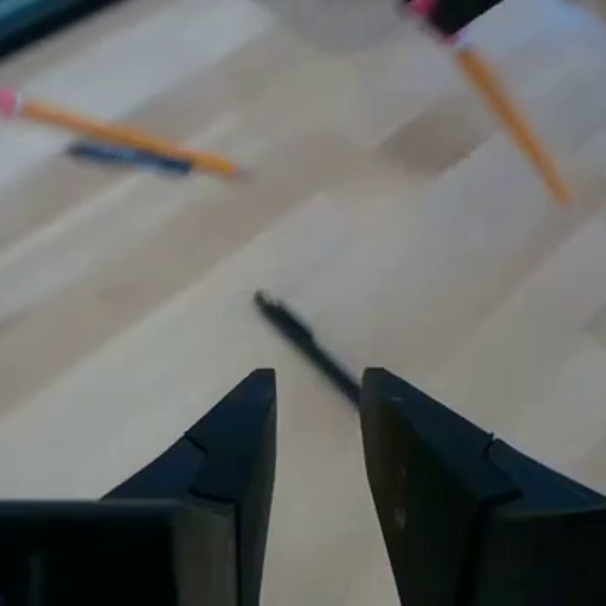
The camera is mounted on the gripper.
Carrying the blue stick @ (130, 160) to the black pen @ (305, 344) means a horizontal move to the right in the frame.
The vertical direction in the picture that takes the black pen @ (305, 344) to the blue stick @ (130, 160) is up.
